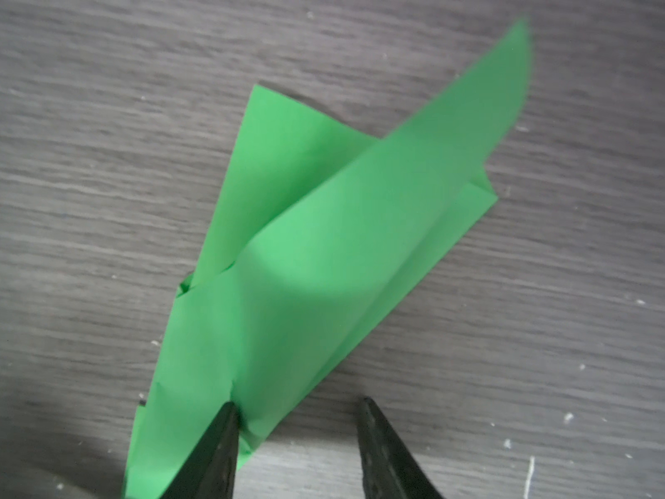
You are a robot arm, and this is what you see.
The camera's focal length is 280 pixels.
| the spot at pixel (506, 174) range from camera (centimetres) | 9 |
| depth reading for the spot at pixel (412, 80) (centimetres) | 8 |
| the spot at pixel (566, 50) depth (centimetres) | 8 |
| the spot at pixel (144, 94) observed depth (centimetres) | 7 |
| depth to the spot at pixel (472, 331) (centimetres) | 10 |
| the spot at pixel (315, 377) observed depth (centimetres) | 9 |
